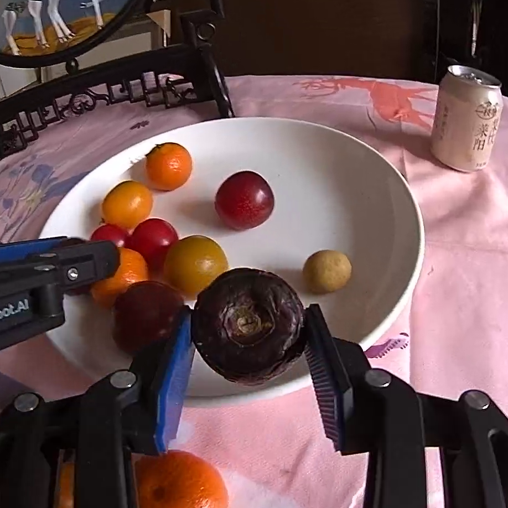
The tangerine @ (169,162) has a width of 37 millimetres.
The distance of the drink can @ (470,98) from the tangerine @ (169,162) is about 257 millimetres.
